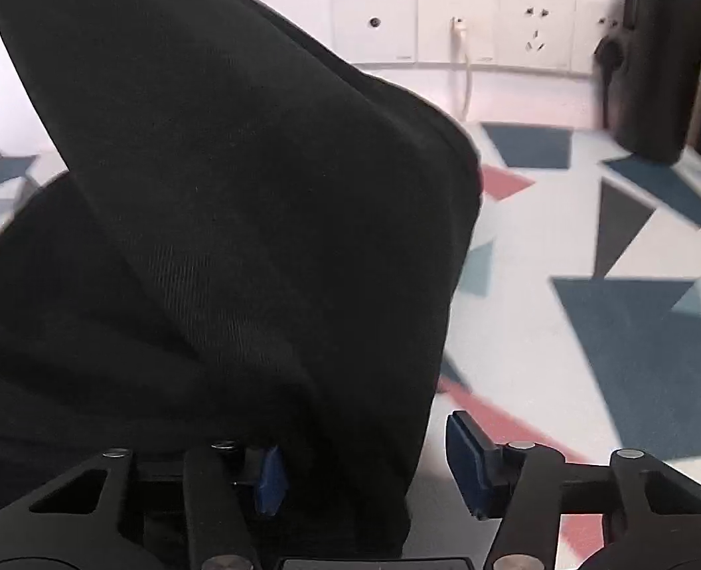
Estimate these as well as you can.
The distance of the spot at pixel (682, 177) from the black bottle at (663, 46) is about 0.13 m.
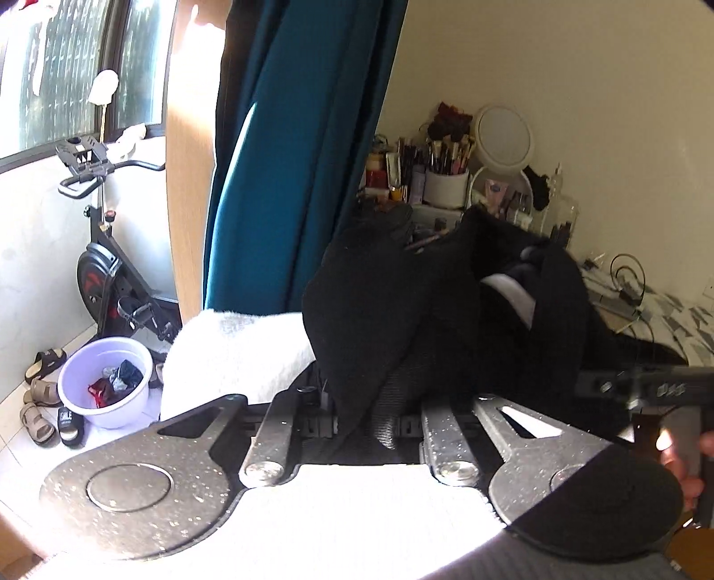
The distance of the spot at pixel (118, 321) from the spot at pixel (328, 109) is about 1.32 m.
